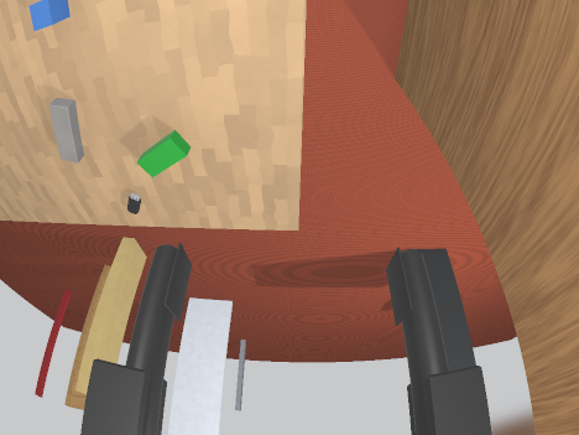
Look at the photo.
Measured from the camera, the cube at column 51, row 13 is 0.157 meters away.
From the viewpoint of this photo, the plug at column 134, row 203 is 0.391 meters away.
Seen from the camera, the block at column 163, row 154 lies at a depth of 0.311 meters.
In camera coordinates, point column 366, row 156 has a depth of 1.191 meters.
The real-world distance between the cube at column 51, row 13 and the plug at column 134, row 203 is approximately 0.292 meters.
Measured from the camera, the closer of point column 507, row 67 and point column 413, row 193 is point column 507, row 67.
